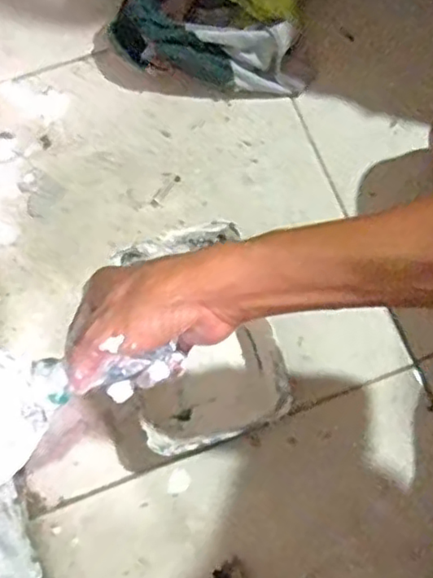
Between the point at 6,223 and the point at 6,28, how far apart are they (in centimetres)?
22.2

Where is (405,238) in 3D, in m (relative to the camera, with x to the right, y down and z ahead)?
(0.094, -0.025, 0.310)

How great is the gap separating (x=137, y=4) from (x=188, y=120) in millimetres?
119

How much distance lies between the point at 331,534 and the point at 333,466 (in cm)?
5.0

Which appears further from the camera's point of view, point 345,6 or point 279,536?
point 345,6

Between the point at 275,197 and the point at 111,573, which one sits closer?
the point at 111,573

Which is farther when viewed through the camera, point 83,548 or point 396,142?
point 396,142

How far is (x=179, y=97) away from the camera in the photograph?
62.2 centimetres

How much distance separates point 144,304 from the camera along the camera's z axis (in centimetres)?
33.4

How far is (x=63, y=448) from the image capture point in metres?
0.544

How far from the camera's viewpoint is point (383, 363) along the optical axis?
21.33 inches

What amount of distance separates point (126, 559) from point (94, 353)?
231mm

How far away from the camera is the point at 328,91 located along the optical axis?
24.53 inches

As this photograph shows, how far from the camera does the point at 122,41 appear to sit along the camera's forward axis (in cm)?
61.0

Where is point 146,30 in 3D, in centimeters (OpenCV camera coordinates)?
(-6.7, -24.8, 59.8)

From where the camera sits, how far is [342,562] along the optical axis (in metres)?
0.504

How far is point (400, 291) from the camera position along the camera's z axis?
323 millimetres

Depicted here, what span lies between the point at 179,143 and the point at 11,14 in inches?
9.56

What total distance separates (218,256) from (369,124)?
13.35 inches

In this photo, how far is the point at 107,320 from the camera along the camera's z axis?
34.3 centimetres

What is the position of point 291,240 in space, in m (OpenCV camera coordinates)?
(0.039, -0.026, 0.329)
